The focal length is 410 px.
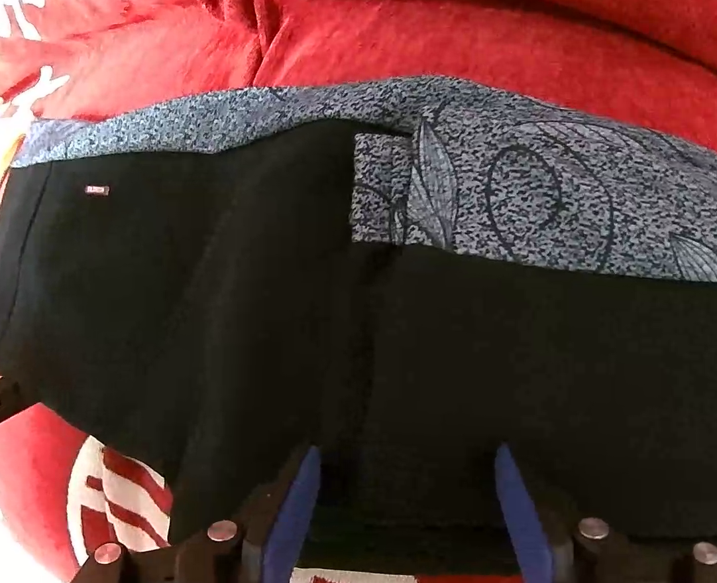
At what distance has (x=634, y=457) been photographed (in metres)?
0.091

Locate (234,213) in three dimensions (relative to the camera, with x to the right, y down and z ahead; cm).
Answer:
(-5.6, -3.6, 17.6)

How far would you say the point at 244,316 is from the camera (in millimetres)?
145

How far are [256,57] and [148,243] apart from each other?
6.54 inches

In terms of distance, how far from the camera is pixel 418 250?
0.128 m

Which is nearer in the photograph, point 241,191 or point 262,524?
point 262,524

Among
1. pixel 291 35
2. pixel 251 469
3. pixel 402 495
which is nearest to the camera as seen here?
pixel 402 495

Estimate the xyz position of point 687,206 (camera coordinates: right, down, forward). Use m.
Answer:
(0.112, -0.035, 0.106)

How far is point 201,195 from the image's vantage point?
7.79 inches

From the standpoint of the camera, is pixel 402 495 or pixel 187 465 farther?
pixel 187 465

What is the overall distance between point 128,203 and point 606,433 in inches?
9.93

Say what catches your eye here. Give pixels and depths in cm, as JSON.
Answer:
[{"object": "grey patterned waistband", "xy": [537, 200], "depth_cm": 12.3}]

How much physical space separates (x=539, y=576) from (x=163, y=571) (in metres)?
0.076

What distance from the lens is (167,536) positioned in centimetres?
13.0

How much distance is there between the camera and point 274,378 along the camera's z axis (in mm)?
136

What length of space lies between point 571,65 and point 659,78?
57 mm

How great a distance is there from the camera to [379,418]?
0.369ft

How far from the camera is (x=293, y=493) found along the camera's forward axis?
0.281 ft
